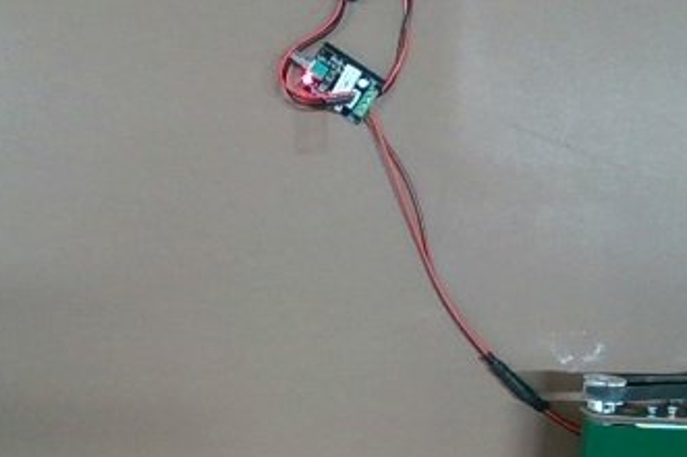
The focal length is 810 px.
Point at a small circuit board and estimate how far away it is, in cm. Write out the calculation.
Position in the image: (335, 73)
Edges: (309, 61), (371, 103)
Size in the image = √((371 - 309)² + (103 - 61)²) = 75 px
Real size ≈ 5.0 cm
Distance = focal length · real size / size in the image = 810 · 5.0 / 75 = 54.0 cm
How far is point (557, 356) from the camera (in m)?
0.584
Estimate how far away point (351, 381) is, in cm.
58.1
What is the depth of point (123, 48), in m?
0.541
